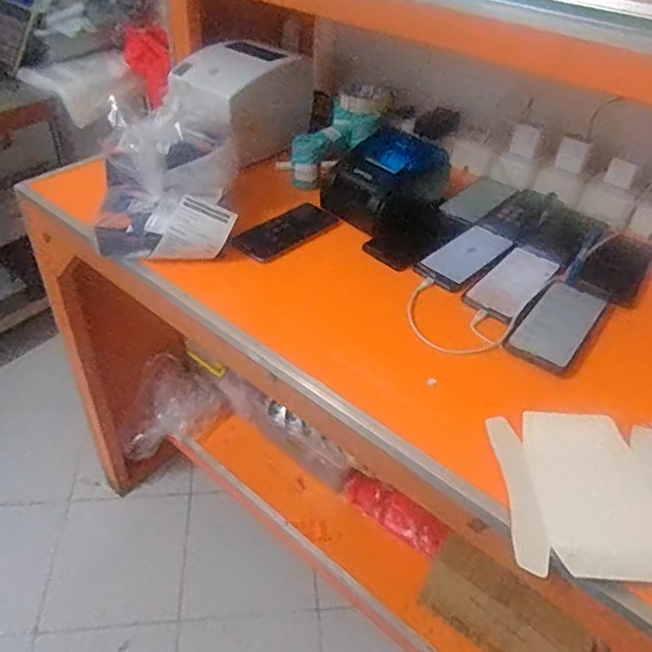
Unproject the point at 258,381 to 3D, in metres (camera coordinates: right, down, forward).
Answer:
(-0.149, 0.118, 1.292)

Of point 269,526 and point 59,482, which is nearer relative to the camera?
point 269,526

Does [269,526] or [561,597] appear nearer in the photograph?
[561,597]

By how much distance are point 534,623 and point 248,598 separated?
1.984 ft

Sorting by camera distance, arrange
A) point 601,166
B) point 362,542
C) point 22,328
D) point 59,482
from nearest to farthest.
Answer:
1. point 601,166
2. point 362,542
3. point 59,482
4. point 22,328

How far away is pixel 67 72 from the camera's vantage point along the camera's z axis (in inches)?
58.55

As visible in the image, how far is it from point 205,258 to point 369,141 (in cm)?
34.0

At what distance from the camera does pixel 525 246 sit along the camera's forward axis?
0.856 m

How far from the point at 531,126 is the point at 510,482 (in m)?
0.636

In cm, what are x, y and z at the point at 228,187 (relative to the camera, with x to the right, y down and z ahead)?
(-14.6, -21.0, 85.2)

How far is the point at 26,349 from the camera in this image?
1.823 metres

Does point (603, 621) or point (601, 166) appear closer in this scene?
point (601, 166)

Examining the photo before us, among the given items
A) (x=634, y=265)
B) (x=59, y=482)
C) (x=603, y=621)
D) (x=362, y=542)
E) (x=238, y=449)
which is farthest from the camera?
(x=59, y=482)

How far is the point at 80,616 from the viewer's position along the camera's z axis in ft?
4.567

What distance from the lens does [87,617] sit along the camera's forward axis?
1380 mm

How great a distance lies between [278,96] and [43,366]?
4.200 ft

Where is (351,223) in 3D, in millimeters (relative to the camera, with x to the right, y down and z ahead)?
(39, -164, 904)

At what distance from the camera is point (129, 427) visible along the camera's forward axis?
4.699 ft

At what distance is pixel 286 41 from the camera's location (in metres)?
1.127

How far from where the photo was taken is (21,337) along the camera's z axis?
1.797 m

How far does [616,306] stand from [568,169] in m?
0.296

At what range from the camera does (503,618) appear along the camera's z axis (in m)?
1.103

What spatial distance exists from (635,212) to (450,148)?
1.051 ft
